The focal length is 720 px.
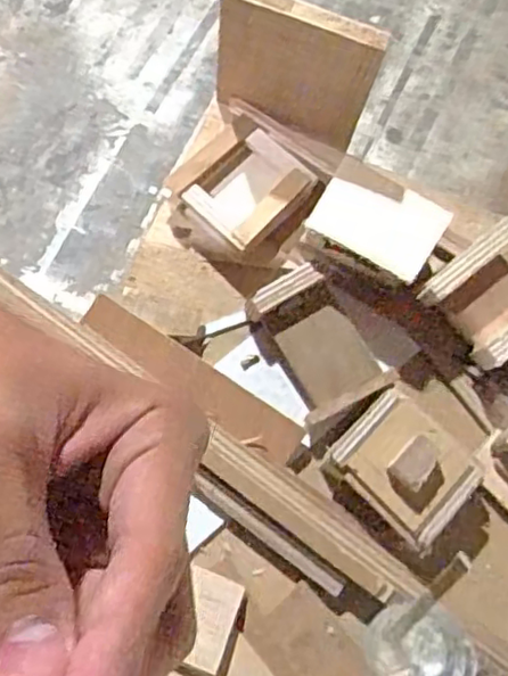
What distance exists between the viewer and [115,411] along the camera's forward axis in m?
0.20

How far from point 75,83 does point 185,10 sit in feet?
1.00

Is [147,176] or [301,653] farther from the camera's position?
[147,176]

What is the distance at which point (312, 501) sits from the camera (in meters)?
0.57

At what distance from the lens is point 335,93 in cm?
57.8

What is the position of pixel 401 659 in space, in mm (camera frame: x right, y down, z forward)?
(102, 225, 527)

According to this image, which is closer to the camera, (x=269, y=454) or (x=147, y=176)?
(x=269, y=454)

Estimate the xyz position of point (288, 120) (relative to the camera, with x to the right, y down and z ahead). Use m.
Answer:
(0.031, -0.194, 0.636)

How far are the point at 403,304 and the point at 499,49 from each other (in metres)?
1.28

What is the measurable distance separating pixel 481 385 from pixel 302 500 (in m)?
0.18

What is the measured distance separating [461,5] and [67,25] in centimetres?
89.6

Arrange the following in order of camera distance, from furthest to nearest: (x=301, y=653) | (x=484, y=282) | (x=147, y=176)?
1. (x=147, y=176)
2. (x=484, y=282)
3. (x=301, y=653)

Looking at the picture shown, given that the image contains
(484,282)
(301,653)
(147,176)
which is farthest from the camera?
(147,176)

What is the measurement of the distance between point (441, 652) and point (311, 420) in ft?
0.61

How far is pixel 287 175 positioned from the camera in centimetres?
61.4

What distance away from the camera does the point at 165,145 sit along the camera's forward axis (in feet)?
5.05

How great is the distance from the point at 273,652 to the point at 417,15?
1.48 meters

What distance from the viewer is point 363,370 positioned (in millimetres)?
597

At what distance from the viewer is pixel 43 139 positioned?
1.54m

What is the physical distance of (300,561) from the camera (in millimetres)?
553

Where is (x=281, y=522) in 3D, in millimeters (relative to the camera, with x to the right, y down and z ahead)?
(20, 139, 557)

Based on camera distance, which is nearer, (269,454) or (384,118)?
(269,454)

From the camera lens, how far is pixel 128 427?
0.646 ft
